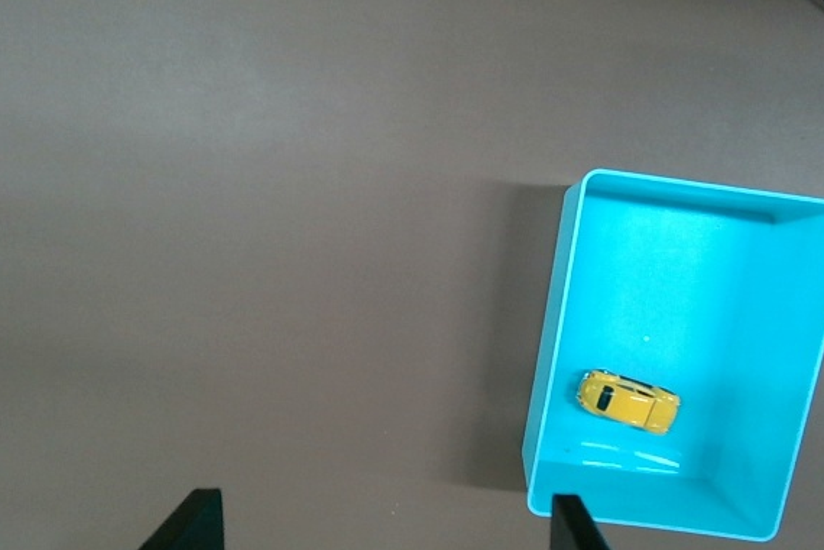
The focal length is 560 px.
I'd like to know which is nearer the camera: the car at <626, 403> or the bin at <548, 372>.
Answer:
The bin.
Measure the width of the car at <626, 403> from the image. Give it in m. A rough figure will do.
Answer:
0.04 meters.
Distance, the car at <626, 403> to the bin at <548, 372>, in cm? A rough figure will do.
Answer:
13 centimeters.
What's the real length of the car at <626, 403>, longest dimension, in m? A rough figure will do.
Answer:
0.10 meters.
